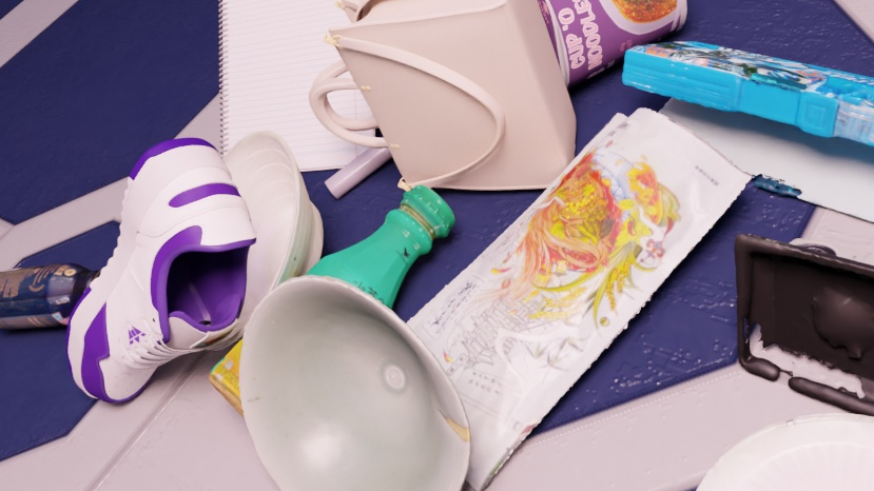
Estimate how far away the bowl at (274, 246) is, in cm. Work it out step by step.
Endpoints: (252, 133), (236, 339)
Real span ~ 16.5 cm
Span in the image = sqrt((252 - 236)**2 + (339 - 133)**2) = 207 px
Focal length ~ 970 px
Distance from the camera = focal length * real span / span in the image = 970 * 16.5 / 207 = 77.3 cm
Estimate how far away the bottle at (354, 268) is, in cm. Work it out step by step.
Endpoints: (219, 391), (450, 209)
Real span ~ 21.5 cm
Span in the image = sqrt((450 - 219)**2 + (391 - 209)**2) = 294 px
Distance from the camera = focal length * real span / span in the image = 970 * 21.5 / 294 = 70.9 cm
